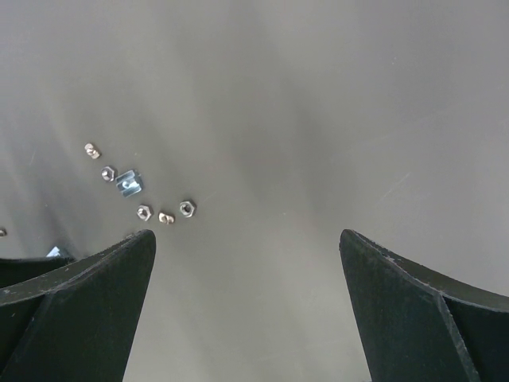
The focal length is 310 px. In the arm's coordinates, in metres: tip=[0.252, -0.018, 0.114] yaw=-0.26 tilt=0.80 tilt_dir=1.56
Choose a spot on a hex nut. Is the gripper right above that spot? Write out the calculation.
Hex nut: at (108, 173)
Going straight down, the gripper lands at: (281, 206)
Error right in the image ≈ -0.158 m
Error up in the image ≈ 0.024 m
Image right, in the arm's axes = (cos(yaw), sin(yaw)) = (cos(-0.26), sin(-0.26)) = (0.966, -0.257)
Image up, in the arm's axes = (-sin(yaw), cos(yaw)) = (0.257, 0.966)
Move = error right * image right + error up * image up = -0.158 * (0.966, -0.257) + 0.024 * (0.257, 0.966) = (-0.146, 0.064) m
Goal = tip + move = (0.252, -0.018) + (-0.146, 0.064) = (0.106, 0.046) m
Distance to move = sqrt((-0.146)^2 + 0.064^2) = 0.159 m
Lined up (within 0.02 m)? 0.159 >= 0.02, so no
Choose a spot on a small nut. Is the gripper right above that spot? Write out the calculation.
Small nut: at (144, 211)
Going straight down, the gripper lands at: (281, 206)
Error right in the image ≈ -0.123 m
Error up in the image ≈ -0.009 m
Image right, in the arm's axes = (cos(yaw), sin(yaw)) = (cos(-0.26), sin(-0.26)) = (0.966, -0.257)
Image up, in the arm's axes = (-sin(yaw), cos(yaw)) = (0.257, 0.966)
Move = error right * image right + error up * image up = -0.123 * (0.966, -0.257) + (-0.009) * (0.257, 0.966) = (-0.121, 0.023) m
Goal = tip + move = (0.252, -0.018) + (-0.121, 0.023) = (0.131, 0.005) m
Distance to move = sqrt((-0.121)^2 + 0.023^2) = 0.123 m
Lined up (within 0.02 m)? 0.123 >= 0.02, so no
